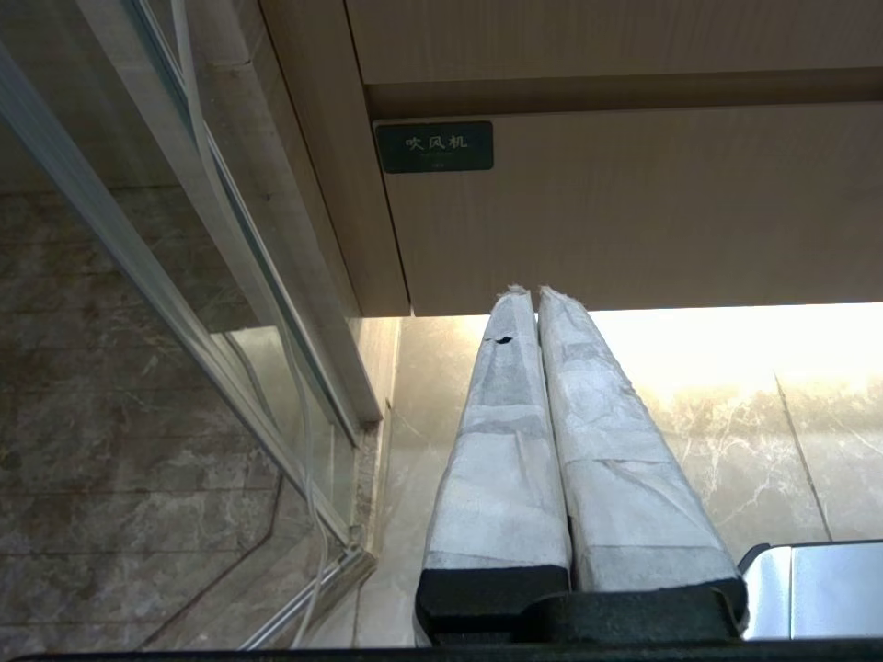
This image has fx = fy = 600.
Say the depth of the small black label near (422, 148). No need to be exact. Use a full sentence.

The distance between the lens and the small black label near (422, 148) is 0.51 m.

